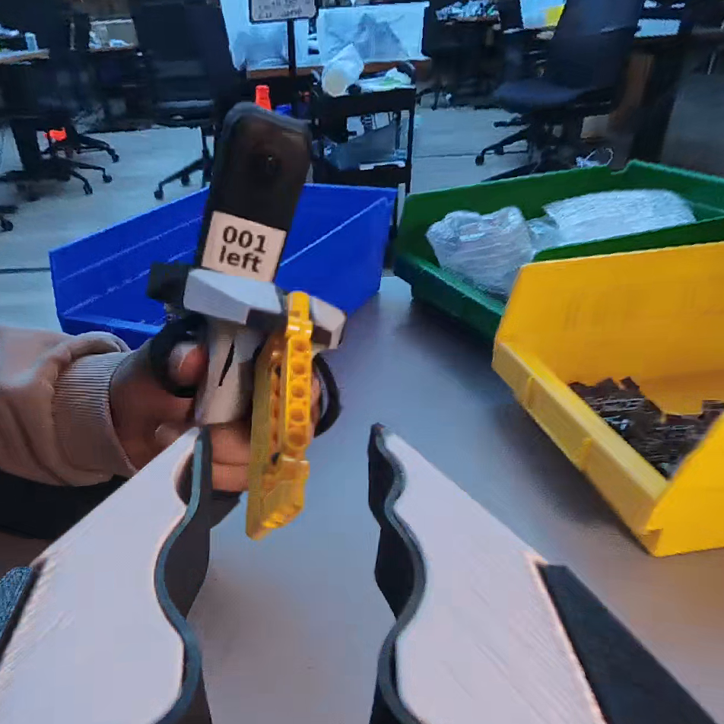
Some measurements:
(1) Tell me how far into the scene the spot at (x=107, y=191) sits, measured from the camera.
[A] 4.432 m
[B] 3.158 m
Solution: [A]
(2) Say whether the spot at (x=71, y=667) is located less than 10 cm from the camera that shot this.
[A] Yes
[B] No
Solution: [A]
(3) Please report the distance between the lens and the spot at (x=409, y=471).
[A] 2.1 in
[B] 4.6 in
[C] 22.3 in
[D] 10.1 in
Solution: [B]
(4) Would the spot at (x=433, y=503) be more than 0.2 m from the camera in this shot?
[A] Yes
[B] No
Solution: [B]
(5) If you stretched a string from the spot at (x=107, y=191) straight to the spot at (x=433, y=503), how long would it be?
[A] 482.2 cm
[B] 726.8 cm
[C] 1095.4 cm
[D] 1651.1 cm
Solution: [A]
